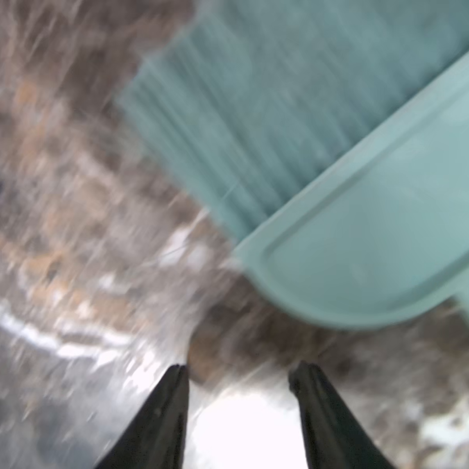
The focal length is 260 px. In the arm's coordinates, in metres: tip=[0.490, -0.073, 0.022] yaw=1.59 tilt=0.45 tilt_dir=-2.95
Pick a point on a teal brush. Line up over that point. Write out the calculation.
Teal brush: at (383, 137)
Going straight down, the gripper lands at: (243, 369)
Offset right in the image ~ 0.048 m
Offset up in the image ~ 0.079 m
Image right, in the arm's axes = (cos(yaw), sin(yaw)) = (cos(1.59), sin(1.59)) = (-0.019, 1.000)
Image up, in the arm's axes = (-sin(yaw), cos(yaw)) = (-1.000, -0.019)
Move = offset right * image right + offset up * image up = 0.048 * (-0.019, 1.000) + 0.079 * (-1.000, -0.019) = (-0.080, 0.046) m
Goal = tip + move = (0.490, -0.073) + (-0.080, 0.046) = (0.410, -0.027) m
Distance to move = sqrt((-0.080)**2 + 0.046**2) = 0.092 m
Lined up already (within 0.02 m)? 0.092 >= 0.02, so no
